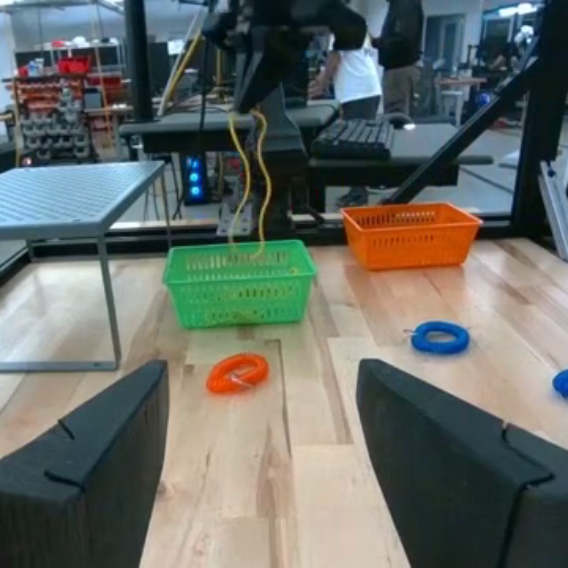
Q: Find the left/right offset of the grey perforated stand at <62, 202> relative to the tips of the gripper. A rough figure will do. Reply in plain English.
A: The side-to-side move that centers the gripper on the grey perforated stand at <62, 202> is 0.16 meters to the left.
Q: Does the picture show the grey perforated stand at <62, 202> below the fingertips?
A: No.
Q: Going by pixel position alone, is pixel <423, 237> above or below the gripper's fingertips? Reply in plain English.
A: Pixel <423, 237> appears above the gripper's fingertips in the image.
